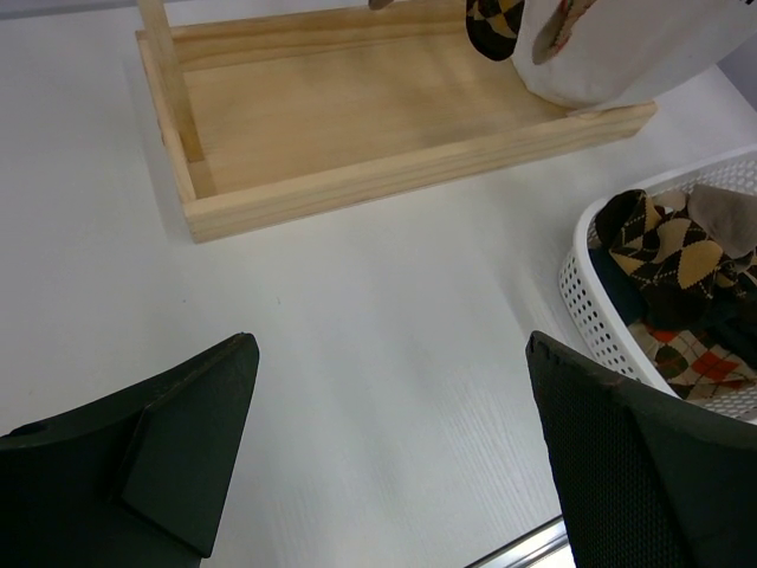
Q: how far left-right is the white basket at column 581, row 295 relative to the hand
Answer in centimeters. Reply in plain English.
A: The left/right displacement of the white basket at column 581, row 295 relative to the tool tip is 18.3 centimeters right.
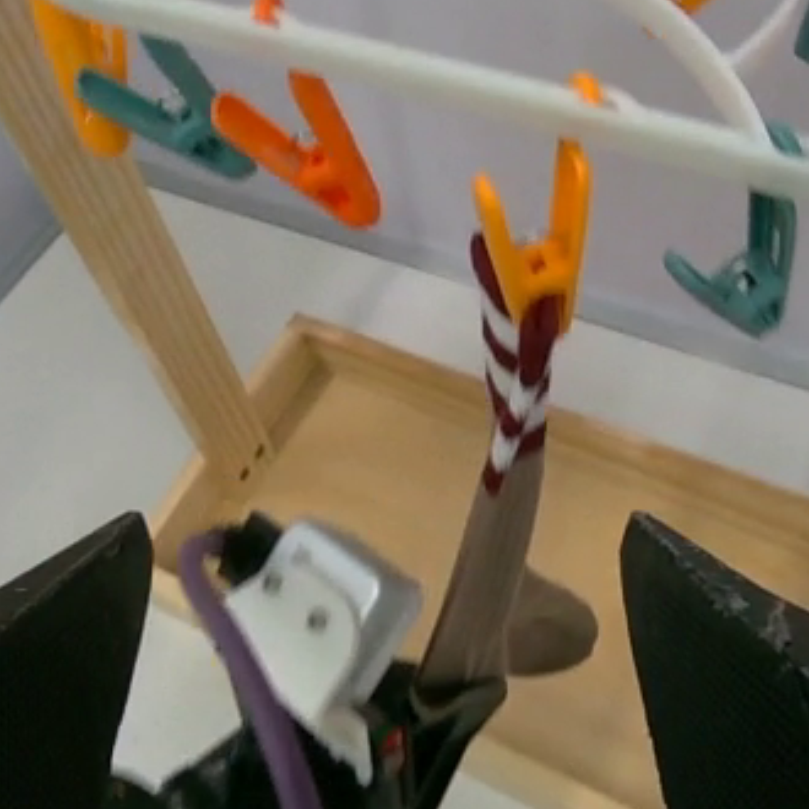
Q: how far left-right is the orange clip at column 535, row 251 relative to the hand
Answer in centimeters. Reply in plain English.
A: The left/right displacement of the orange clip at column 535, row 251 relative to the tool tip is 3.8 centimeters right.
